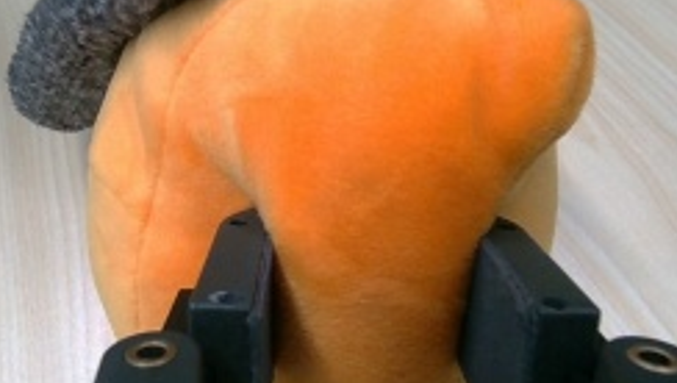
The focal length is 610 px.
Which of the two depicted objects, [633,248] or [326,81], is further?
[633,248]

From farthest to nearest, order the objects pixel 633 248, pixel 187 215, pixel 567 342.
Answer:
1. pixel 633 248
2. pixel 187 215
3. pixel 567 342

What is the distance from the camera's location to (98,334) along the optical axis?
194mm

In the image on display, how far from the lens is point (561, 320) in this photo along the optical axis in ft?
0.235

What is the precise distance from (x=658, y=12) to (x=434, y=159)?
0.271m

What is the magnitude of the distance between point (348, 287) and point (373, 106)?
0.026m

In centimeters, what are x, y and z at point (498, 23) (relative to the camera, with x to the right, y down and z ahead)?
(2.0, -2.2, 7.9)

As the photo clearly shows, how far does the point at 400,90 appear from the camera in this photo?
0.080 meters

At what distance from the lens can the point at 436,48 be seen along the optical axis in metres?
0.080

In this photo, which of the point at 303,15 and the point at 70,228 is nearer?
the point at 303,15

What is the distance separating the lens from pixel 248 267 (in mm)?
81

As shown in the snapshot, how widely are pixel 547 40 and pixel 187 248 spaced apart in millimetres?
67

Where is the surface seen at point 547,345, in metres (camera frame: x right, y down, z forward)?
(0.025, 0.018, 0.072)

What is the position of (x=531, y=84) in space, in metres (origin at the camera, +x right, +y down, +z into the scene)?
(0.025, -0.014, 0.080)

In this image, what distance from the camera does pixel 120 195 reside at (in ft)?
0.360

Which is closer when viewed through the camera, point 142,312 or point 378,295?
point 378,295

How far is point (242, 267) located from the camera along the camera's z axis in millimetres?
81

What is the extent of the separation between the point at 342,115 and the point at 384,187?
11mm

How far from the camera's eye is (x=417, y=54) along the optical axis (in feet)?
0.262

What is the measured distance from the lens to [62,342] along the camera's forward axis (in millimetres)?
192

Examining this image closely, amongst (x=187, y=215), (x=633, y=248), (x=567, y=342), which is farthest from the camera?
(x=633, y=248)

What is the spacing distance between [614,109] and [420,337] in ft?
0.667

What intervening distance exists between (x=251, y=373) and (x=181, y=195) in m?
0.039
